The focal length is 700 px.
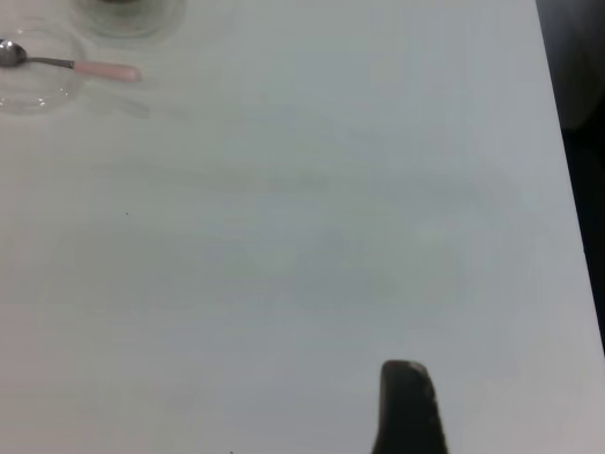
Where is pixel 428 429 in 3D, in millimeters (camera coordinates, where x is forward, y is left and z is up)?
(100, -18, -29)

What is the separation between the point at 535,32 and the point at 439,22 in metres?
0.083

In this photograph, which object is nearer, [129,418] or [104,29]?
[129,418]

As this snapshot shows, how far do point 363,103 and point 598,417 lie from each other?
0.281 metres

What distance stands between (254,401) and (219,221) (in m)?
0.131

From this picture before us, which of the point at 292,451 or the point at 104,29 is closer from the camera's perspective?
the point at 292,451

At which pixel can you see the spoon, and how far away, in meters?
(102, 69), 0.555 meters

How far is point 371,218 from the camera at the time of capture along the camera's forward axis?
513mm

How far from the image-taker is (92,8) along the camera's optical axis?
57.0 cm

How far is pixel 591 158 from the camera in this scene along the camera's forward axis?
799mm

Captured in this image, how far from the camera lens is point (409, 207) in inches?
20.48

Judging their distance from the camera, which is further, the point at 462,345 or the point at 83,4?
the point at 83,4

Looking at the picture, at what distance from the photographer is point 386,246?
0.504 metres

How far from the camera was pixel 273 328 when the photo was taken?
46.9 centimetres

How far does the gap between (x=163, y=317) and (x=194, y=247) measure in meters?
0.055

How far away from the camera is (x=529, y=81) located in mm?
584

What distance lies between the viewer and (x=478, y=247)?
50.9 cm

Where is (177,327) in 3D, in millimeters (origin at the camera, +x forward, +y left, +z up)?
(465, 83, -67)
